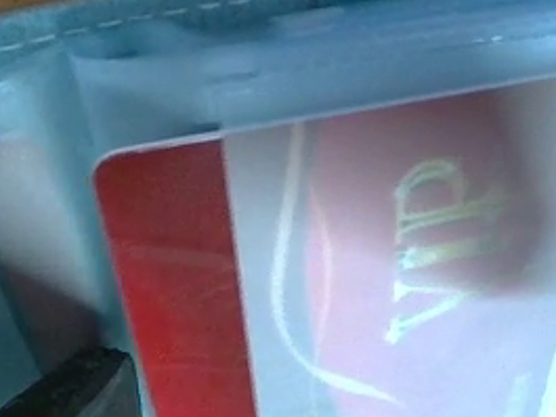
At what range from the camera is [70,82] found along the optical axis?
7.7cm

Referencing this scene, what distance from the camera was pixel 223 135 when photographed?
3.06 inches

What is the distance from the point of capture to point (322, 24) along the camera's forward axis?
76mm

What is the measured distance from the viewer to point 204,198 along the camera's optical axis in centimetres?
8.2

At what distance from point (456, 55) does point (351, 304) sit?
0.03 metres

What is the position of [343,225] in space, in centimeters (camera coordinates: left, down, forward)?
(-0.7, 0.2, 8.9)

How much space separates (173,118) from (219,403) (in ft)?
0.14

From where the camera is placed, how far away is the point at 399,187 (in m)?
0.09

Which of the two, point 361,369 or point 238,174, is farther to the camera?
point 361,369

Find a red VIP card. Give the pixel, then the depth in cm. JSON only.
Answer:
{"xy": [378, 300], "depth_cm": 9.9}

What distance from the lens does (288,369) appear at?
104mm

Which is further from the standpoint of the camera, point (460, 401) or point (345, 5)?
point (460, 401)

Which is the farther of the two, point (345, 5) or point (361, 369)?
point (361, 369)

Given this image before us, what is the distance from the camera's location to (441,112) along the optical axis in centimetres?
8.2

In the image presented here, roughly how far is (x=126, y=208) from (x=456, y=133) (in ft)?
0.11

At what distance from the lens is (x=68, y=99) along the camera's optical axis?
79mm

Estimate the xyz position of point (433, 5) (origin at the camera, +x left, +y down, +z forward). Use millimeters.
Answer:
(-15, -20, 77)

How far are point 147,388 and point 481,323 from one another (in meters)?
0.04
